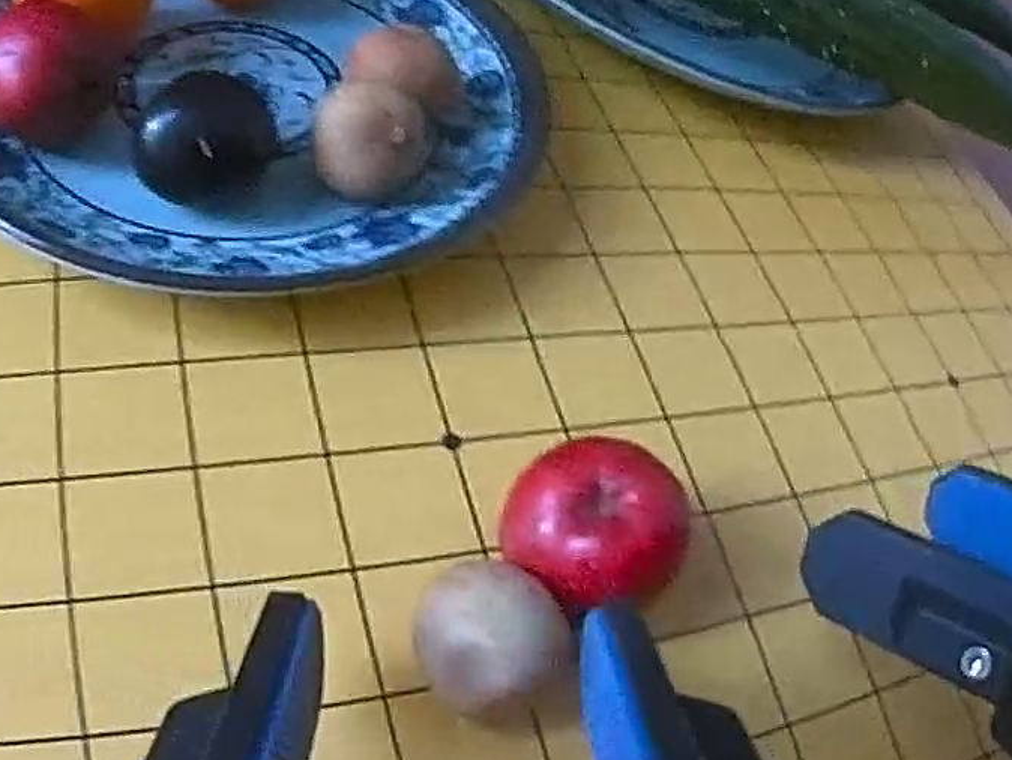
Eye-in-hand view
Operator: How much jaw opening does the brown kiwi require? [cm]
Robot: 2.4 cm
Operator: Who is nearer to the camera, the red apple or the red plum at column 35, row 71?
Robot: The red apple
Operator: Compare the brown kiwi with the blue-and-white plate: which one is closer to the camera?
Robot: The brown kiwi
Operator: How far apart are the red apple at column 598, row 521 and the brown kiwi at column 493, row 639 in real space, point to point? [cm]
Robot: 2.4 cm
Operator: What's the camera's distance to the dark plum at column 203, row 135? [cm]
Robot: 16.9 cm
